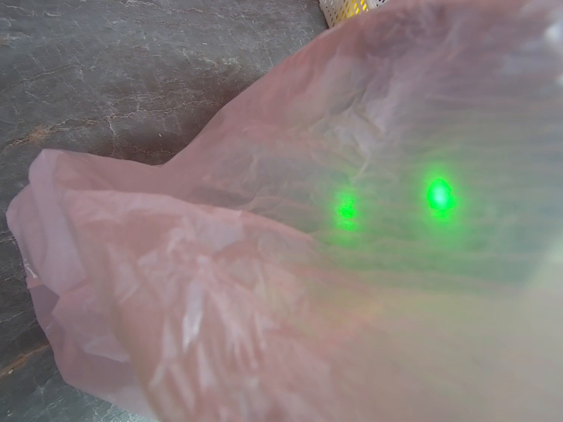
Prompt: For this photo, is the point at (4, 130) or the point at (50, 22) closer to the camera?
Response: point at (4, 130)

Prompt: Please identify which of the point at (21, 267) and the point at (42, 84) is nearest the camera.
Response: point at (21, 267)

Prompt: Is the point at (40, 320) nearer the camera than the point at (12, 57) is? Reply YES or NO.
Response: YES

